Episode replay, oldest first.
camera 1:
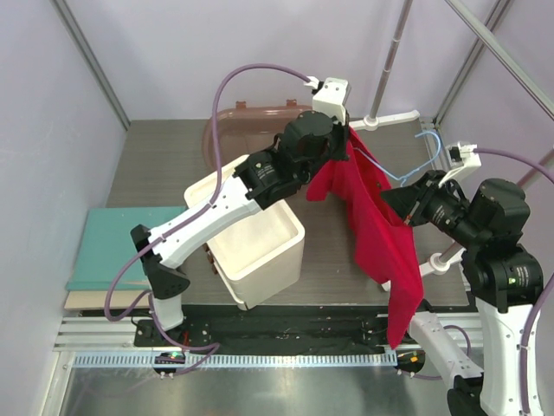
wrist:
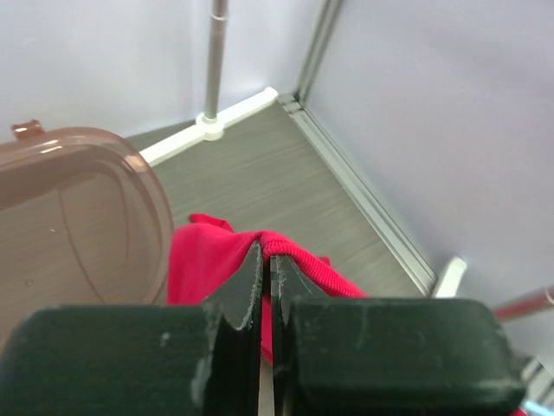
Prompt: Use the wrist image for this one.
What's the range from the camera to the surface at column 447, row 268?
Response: 25.5 inches

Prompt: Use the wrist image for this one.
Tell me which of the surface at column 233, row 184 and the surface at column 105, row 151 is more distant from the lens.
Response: The surface at column 233, row 184

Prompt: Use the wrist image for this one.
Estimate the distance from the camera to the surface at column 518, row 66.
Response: 18.0 inches

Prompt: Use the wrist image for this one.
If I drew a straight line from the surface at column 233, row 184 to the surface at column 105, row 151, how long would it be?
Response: 8.9 inches

